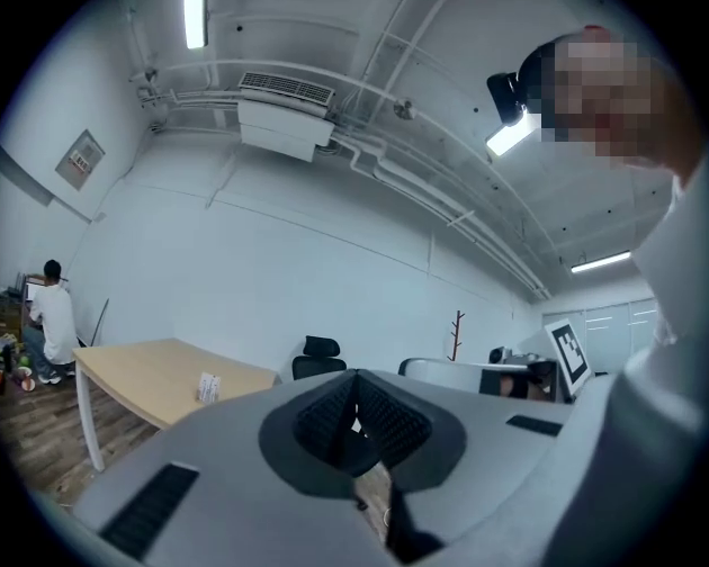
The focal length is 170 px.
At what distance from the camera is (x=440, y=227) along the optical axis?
221.9 centimetres

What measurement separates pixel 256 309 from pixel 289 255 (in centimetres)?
56.1

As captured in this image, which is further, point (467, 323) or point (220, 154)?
point (467, 323)

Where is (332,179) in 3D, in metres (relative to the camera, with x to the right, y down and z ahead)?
(-0.255, -1.220, 1.799)

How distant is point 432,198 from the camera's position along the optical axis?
1.65m

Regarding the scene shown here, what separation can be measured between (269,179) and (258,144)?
40.8 centimetres

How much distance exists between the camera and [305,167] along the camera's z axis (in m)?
1.72

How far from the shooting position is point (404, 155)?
72.36 inches

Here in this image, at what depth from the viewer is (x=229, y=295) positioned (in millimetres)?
1249

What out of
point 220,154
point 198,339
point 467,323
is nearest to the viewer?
point 198,339

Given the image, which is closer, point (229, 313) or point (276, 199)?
point (229, 313)

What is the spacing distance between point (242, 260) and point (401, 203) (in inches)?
76.62

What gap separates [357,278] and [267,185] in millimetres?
1382

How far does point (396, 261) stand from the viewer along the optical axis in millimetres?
1841

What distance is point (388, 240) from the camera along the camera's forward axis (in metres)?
1.86

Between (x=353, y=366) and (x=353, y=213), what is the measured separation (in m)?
1.57

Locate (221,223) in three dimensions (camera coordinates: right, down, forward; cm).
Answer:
(-125.9, -57.4, 131.6)

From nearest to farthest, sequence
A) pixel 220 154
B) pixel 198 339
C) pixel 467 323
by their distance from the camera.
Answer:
pixel 198 339 → pixel 220 154 → pixel 467 323

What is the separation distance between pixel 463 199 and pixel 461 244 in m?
0.68

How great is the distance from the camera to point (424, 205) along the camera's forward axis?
5.592 feet

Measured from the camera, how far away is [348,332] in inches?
59.94

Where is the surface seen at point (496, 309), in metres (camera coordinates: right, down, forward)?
(2.405, 0.443, 2.367)

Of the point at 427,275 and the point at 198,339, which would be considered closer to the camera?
the point at 198,339
